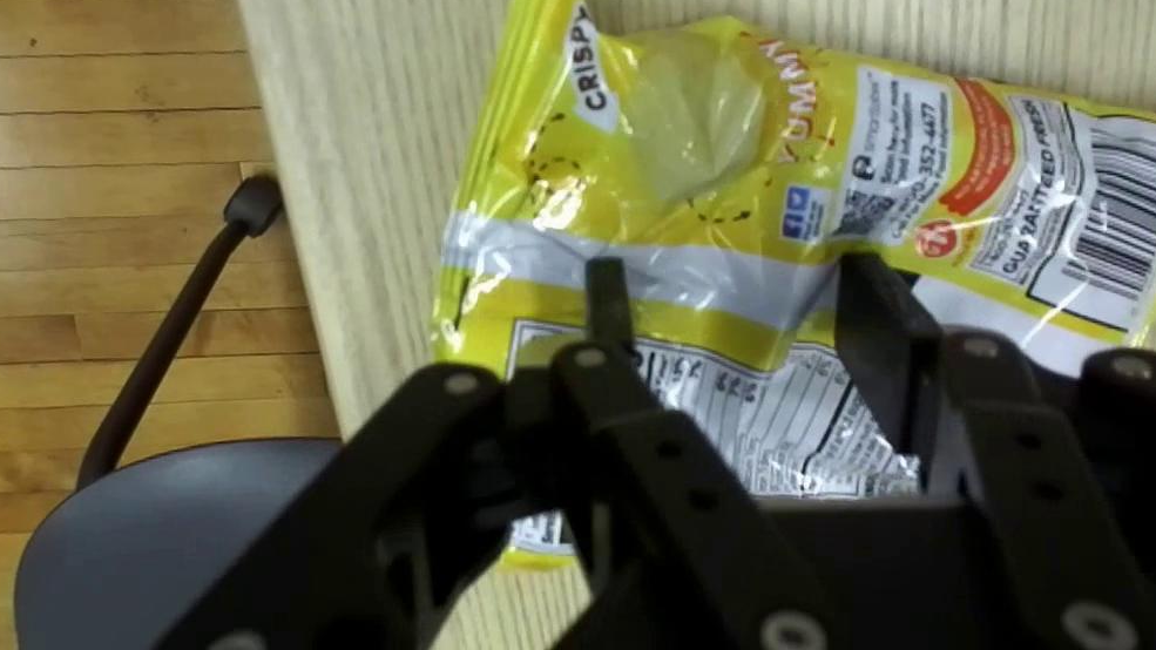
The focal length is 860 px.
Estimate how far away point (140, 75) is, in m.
0.88
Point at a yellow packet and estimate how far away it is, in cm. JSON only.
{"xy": [742, 217], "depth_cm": 16.4}
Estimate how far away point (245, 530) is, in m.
0.54
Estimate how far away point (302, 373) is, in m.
1.00
